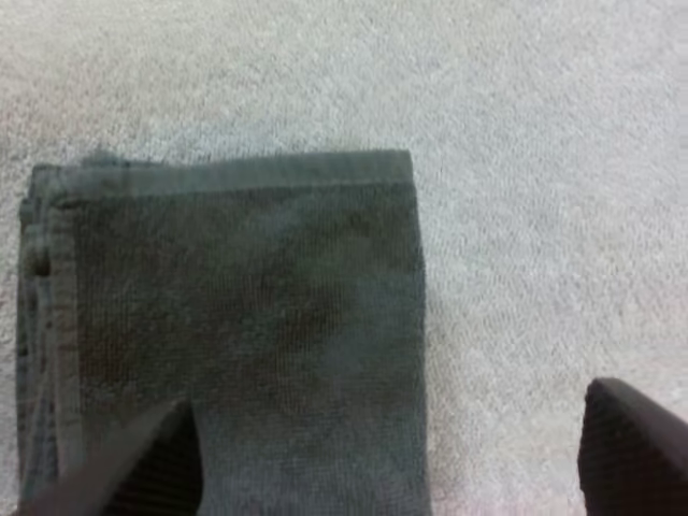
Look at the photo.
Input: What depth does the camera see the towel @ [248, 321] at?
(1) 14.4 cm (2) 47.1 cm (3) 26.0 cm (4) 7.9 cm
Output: (3) 26.0 cm
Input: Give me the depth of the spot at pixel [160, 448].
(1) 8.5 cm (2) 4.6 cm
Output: (1) 8.5 cm
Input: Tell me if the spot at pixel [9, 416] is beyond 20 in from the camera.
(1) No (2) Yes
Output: (1) No
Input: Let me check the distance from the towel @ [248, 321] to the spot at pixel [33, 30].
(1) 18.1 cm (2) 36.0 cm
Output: (1) 18.1 cm
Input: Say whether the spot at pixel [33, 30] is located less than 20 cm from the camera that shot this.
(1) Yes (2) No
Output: (2) No
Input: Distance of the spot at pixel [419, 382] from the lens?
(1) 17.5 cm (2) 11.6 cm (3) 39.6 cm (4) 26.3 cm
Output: (4) 26.3 cm
